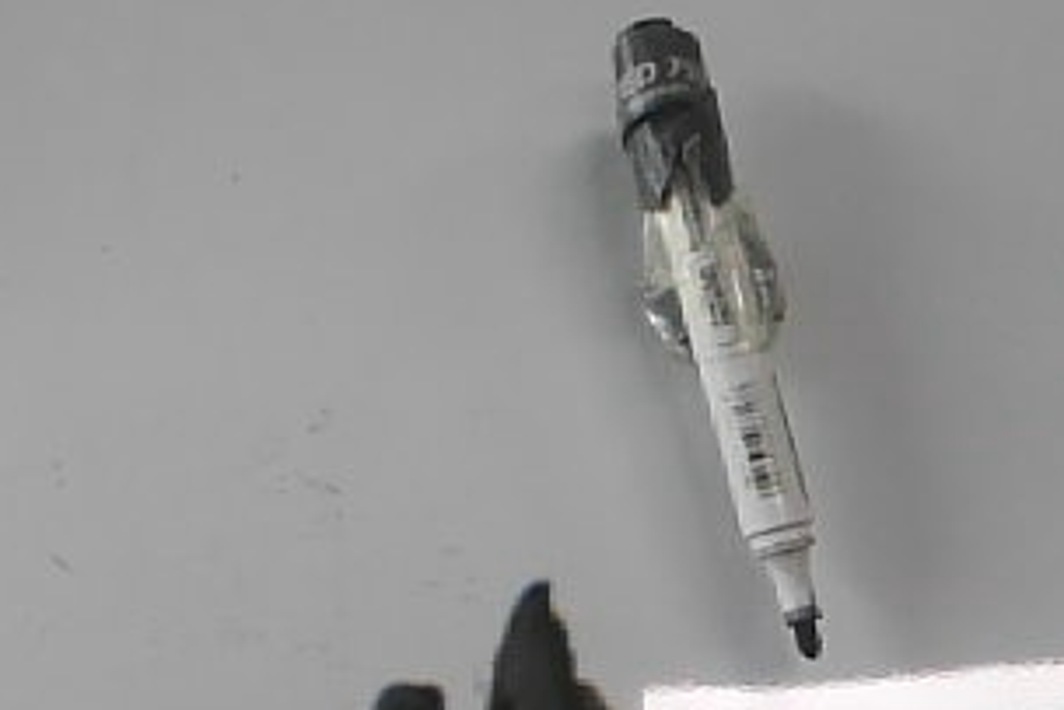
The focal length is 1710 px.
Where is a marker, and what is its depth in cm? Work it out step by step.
Location: (715, 302)
Endpoints: (644, 24), (800, 648)
Apparent size = sqrt((800 - 644)^2 + (648 - 24)^2) = 643 px
Real size: about 13.3 cm
Distance from the camera = focal length * real size / apparent size = 1710 * 13.3 / 643 = 35.4 cm
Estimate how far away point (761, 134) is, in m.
0.388
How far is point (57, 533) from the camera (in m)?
0.369
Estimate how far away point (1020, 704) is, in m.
0.357
